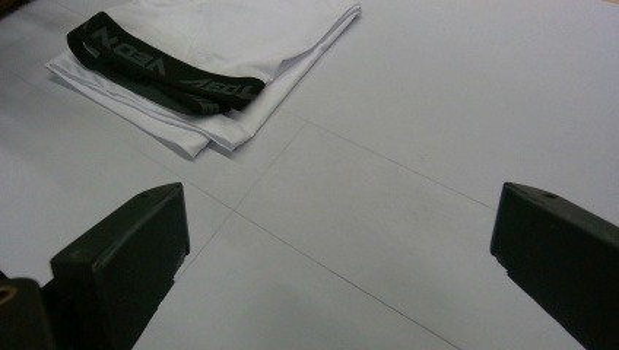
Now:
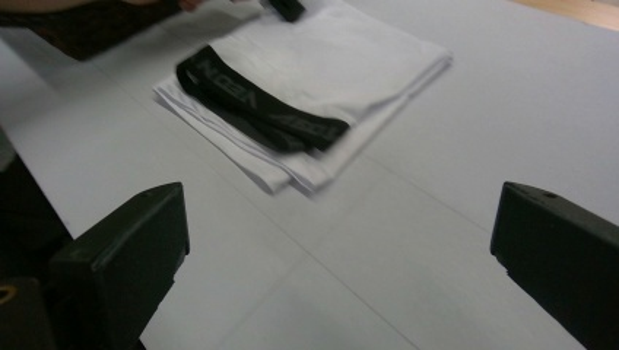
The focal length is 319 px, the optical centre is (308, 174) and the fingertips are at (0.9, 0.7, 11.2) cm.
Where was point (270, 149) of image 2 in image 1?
[185, 115]
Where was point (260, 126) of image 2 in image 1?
[172, 93]
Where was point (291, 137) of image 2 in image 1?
[204, 100]
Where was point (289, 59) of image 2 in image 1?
[198, 23]
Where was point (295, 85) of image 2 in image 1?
[206, 49]
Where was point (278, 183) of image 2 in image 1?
[196, 147]
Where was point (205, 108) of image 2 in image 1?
[110, 82]
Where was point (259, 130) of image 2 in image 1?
[171, 97]
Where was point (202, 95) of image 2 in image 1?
[105, 69]
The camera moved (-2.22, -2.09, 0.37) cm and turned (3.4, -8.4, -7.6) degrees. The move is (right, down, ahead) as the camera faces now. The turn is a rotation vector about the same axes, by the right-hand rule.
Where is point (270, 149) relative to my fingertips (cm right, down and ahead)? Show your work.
In image 1: (185, 115)
Lens distortion: small
Without the rotation = (185, 115) rotated by (-3.4, 8.4, 7.6) degrees = (244, 125)
Parallax in x = 244 − 270 = -26 px
Pixels from centre = 244 − 308 = -64 px
Depth = (focal length × move right − pixels from centre × move ahead) / parallax = (319 × (-2.22) − (-64) × 0.37) / (-26) = (-708.18 − (-23.68)) / (-26) = -684.5 / (-26) = 26.3 cm
Right of the camera = (x − centre x) × depth / focal length = (270 − 308) × 26.3 / 319 = -3.1 cm
Down from the camera = (y − centre y) × depth / focal length = (149 − 174) × 26.3 / 319 = -2.1 cm
From the fingertips = (right, down, depth) − fingertips = (-3.1, -2.1, 26.3) − (0.9, 0.7, 11.2) = (-4.0, -2.8, 15.1) cm
Is that point where the fingertips would close? no
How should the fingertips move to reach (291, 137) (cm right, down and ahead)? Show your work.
In image 1: (204, 100)
Lens distortion: small
Without the rotation = (204, 100) rotated by (-3.4, 8.4, 7.6) degrees = (263, 112)
Parallax in x = 263 − 291 = -28 px
Pixels from centre = 263 − 308 = -45 px
Depth = (focal length × move right − pixels from centre × move ahead) / parallax = (319 × (-2.22) − (-45) × 0.37) / (-28) = (-708.18 − (-16.65)) / (-28) = -691.53 / (-28) = 24.7 cm
Right of the camera = (x − centre x) × depth / focal length = (291 − 308) × 24.7 / 319 = -1.3 cm
Down from the camera = (y − centre y) × depth / focal length = (137 − 174) × 24.7 / 319 = -2.9 cm
From the fingertips = (right, down, depth) − fingertips = (-1.3, -2.9, 24.7) − (0.9, 0.7, 11.2) = (-2.2, -3.6, 13.5) cm
Is that point where the fingertips would close? no
